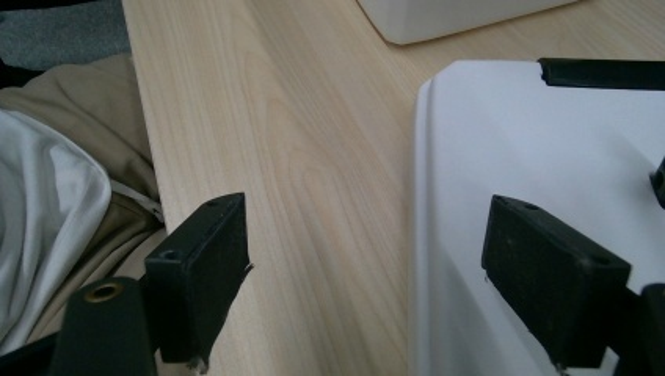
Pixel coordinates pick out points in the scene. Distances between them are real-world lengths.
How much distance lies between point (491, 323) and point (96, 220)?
10.51 inches

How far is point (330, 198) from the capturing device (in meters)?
0.164

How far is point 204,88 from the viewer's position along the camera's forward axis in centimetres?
20.1

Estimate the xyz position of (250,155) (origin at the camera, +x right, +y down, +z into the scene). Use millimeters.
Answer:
(-42, -17, 177)

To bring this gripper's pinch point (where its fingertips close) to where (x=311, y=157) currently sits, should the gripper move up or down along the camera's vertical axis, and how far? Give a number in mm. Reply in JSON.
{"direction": "up", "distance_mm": 22}

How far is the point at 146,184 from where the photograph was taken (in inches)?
11.39

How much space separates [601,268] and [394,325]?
0.287 ft

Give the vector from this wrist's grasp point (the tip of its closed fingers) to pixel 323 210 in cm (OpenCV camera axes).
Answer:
(-1.3, 0.4, 4.8)

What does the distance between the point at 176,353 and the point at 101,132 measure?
28.9 cm

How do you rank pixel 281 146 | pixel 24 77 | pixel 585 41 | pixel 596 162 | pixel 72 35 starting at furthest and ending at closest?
1. pixel 72 35
2. pixel 24 77
3. pixel 585 41
4. pixel 281 146
5. pixel 596 162

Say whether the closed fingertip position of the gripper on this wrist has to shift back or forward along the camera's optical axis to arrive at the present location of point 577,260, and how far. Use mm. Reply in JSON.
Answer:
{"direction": "back", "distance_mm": 47}

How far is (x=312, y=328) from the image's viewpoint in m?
0.137

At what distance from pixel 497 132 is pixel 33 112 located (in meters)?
0.361

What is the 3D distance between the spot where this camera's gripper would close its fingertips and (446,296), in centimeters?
4.3

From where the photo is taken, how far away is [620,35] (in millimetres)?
209

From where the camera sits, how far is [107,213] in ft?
0.846

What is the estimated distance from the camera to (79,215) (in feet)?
0.786

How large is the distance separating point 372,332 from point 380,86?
0.431 feet

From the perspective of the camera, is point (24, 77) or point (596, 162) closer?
point (596, 162)

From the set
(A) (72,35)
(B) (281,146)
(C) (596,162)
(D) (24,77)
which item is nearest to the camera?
(C) (596,162)

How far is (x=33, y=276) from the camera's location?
21.5 centimetres

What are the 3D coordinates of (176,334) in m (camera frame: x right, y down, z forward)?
(-0.030, 0.028, 0.066)

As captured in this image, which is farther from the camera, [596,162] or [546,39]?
[546,39]

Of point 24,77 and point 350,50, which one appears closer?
point 350,50

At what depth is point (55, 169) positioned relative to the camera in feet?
0.824

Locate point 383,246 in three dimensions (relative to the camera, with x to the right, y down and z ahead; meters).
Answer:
(0.023, 0.026, 0.151)

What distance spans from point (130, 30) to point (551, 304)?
0.901ft
